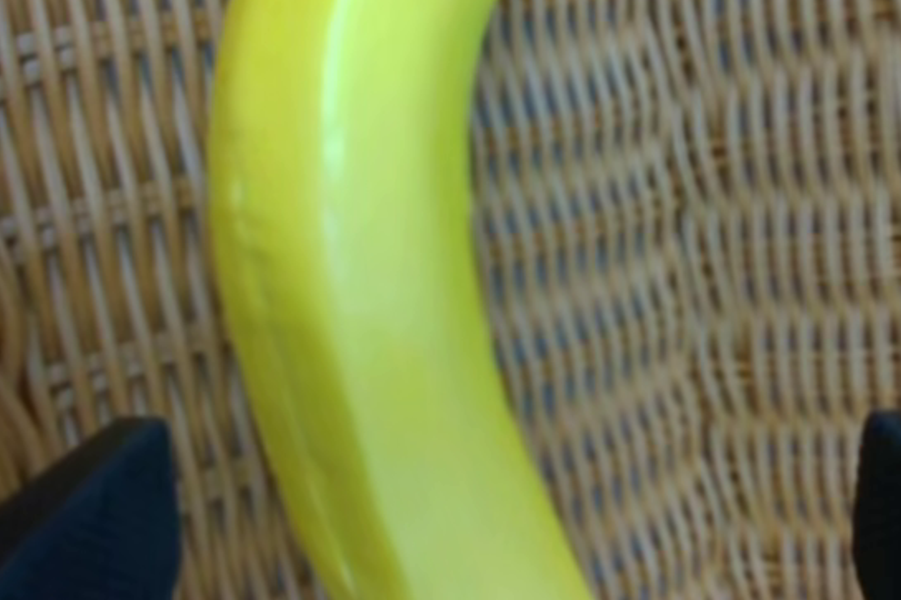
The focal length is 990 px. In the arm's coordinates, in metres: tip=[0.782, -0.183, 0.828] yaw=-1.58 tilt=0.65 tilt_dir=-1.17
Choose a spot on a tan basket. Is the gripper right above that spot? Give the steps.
Tan basket: pixel (738, 131)
Going straight down, the gripper lands at: (433, 417)
Gap right in the picture ≈ 0.084 m
Gap up in the picture ≈ 0.035 m
Picture right, in the arm's axes = (cos(yaw), sin(yaw)) = (cos(-1.58), sin(-1.58)) = (-0.009, -1.000)
Picture up, in the arm's axes = (-sin(yaw), cos(yaw)) = (1.000, -0.009)
Move = gap right · picture right + gap up · picture up = 0.084 · (-0.009, -1.000) + 0.035 · (1.000, -0.009) = (0.034, -0.084) m
Goal = tip + move = (0.782, -0.183) + (0.034, -0.084) = (0.816, -0.267) m
Length of the move = √(0.034² + (-0.084)²) = 0.091 m
Lined up (within 0.02 m)? 0.091 ≥ 0.02, so no
